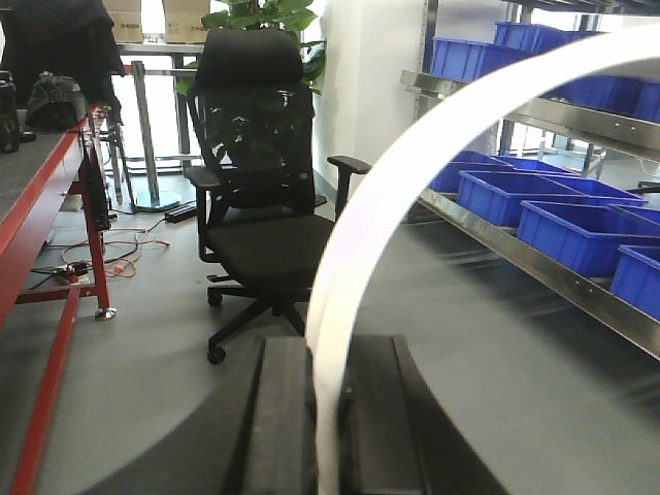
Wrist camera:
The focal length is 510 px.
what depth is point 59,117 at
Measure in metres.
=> Point 59,117 sits about 1.631 metres away.
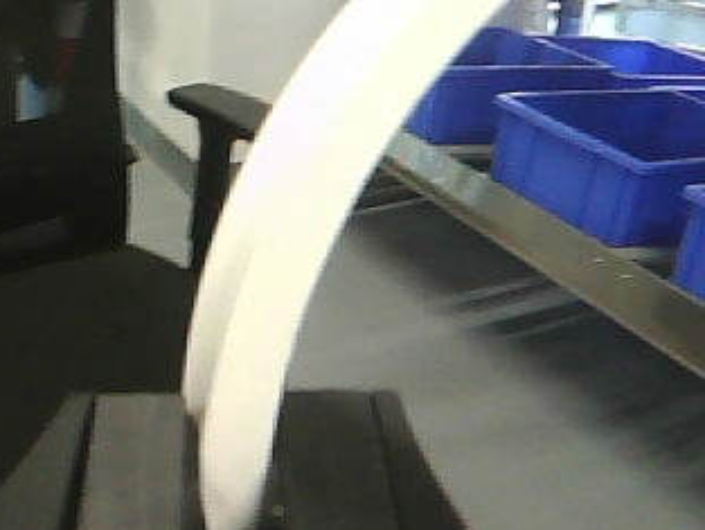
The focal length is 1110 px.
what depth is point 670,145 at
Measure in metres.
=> Point 670,145 sits about 2.232 metres away.
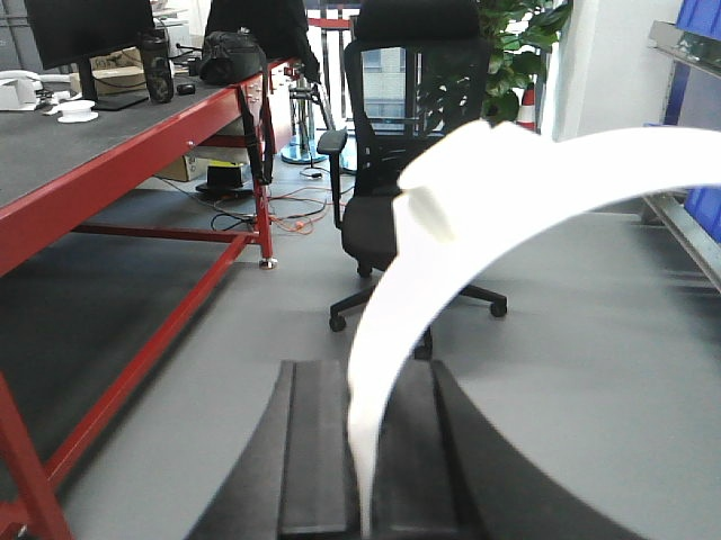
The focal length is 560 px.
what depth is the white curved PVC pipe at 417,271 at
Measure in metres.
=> The white curved PVC pipe at 417,271 sits about 0.088 metres away.
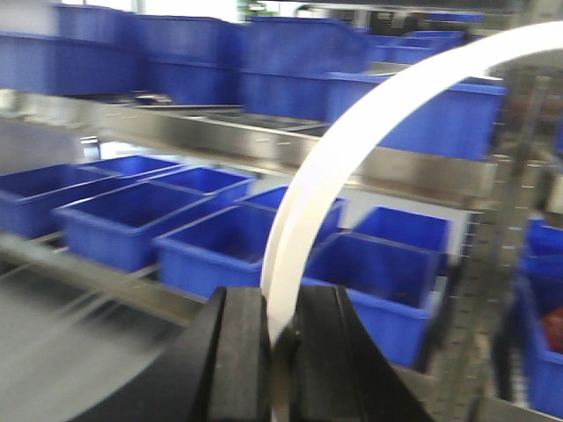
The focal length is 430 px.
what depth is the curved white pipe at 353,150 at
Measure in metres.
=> The curved white pipe at 353,150 sits about 0.096 metres away.
